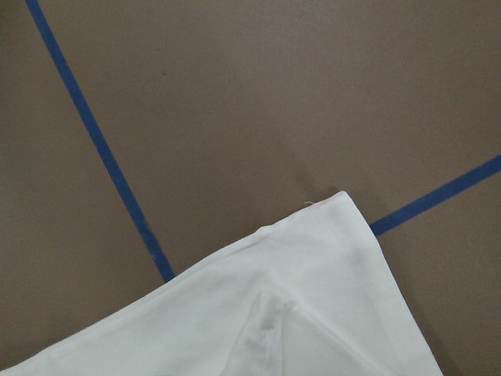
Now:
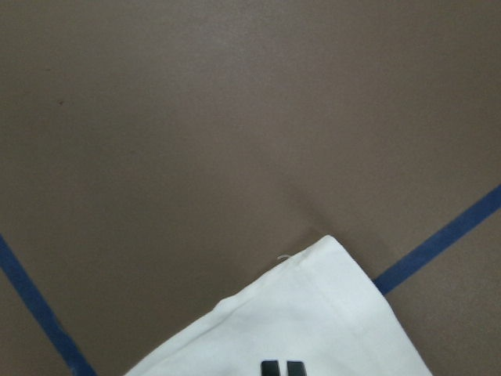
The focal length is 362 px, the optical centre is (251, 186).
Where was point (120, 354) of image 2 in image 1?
[187, 252]
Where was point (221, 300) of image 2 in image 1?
[261, 227]
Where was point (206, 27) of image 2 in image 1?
[271, 27]
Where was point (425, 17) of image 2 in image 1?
[439, 33]
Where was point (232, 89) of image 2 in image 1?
[285, 76]
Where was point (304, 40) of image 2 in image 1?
[343, 43]
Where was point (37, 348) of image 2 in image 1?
[132, 242]
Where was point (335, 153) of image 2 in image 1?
[355, 131]
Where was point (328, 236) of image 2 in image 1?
[342, 192]
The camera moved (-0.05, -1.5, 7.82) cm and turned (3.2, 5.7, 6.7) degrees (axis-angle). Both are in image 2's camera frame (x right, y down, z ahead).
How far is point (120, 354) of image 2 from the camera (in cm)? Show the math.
Match in image 1: (187, 252)
Lens distortion: small
With the camera's turn undone = (187, 252) rotated by (-3.2, -5.7, -6.7) degrees = (158, 284)
Shift in y = 284 - 354 = -70 px
Pixels from centre = 284 - 186 = 98 px
Depth = (focal length * move down - pixels from centre * move ahead) / shift = (362 * (-1.5) - 98 * 7.82) / (-70) = (-543 - 766.36) / (-70) = -1309.36 / (-70) = 18.7 cm
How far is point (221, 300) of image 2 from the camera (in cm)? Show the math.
Match in image 1: (261, 227)
Lens distortion: small
With the camera's turn undone = (261, 227) rotated by (-3.2, -5.7, -6.7) degrees = (231, 248)
Shift in y = 248 - 300 = -52 px
Pixels from centre = 248 - 186 = 62 px
Depth = (focal length * move down - pixels from centre * move ahead) / shift = (362 * (-1.5) - 62 * 7.82) / (-52) = (-543 - 484.84) / (-52) = -1027.84 / (-52) = 19.8 cm
